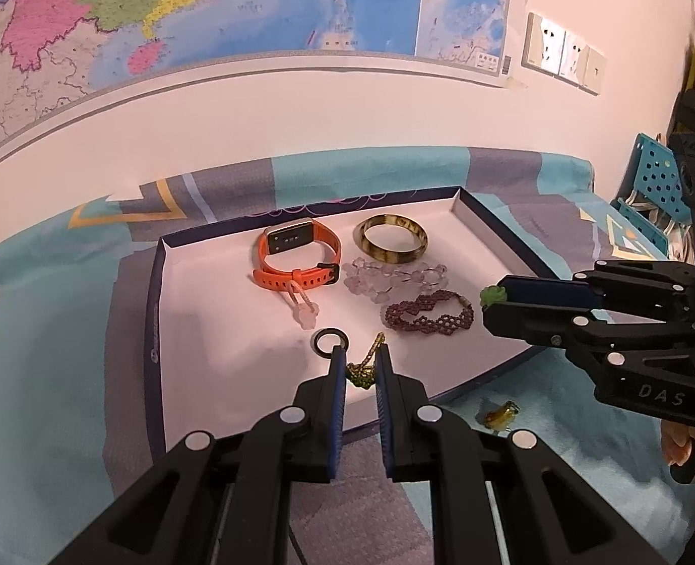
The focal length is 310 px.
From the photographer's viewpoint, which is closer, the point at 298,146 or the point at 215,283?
the point at 215,283

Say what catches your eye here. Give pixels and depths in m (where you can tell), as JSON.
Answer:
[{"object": "orange watch", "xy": [300, 253], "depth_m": 0.256}, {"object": "amber bangle", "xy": [393, 241]}, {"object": "large map", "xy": [204, 11]}, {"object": "clear crystal bracelet", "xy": [396, 278]}, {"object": "thin gold chain", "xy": [362, 374]}, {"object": "purple bead bracelet", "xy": [429, 316]}]

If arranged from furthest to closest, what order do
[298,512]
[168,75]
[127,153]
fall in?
[127,153] → [168,75] → [298,512]

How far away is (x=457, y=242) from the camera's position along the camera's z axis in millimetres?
282

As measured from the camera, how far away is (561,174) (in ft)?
1.45

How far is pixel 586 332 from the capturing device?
95 mm

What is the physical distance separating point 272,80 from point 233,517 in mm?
318

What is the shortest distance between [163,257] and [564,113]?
0.61 m

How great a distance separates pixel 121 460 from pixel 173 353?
0.08 meters

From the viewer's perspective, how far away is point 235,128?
0.27 m

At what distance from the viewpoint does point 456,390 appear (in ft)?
0.50

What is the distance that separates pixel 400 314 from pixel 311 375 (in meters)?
0.08

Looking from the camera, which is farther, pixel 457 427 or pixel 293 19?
pixel 293 19

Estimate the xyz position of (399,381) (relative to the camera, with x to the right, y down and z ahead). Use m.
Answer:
(0.016, 0.032, 0.095)

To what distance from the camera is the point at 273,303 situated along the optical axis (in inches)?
8.55

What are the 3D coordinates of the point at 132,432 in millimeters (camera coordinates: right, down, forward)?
(-132, 92, 139)

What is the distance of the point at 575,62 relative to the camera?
0.30 metres

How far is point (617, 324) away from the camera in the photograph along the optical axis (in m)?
0.09
